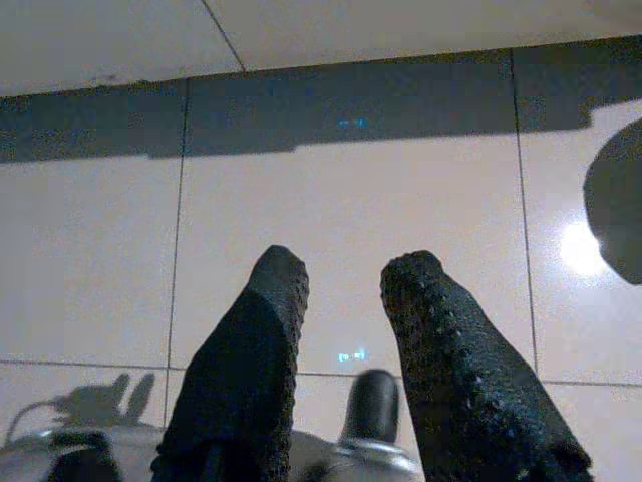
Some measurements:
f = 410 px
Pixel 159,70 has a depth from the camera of 63.1 cm.
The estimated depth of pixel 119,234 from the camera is 68.7 cm.
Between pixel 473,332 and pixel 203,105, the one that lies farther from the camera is pixel 203,105.
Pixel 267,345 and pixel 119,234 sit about 70.8 cm from each other.
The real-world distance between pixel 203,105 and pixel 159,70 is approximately 9.2 cm.
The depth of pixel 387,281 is 10.0 cm.
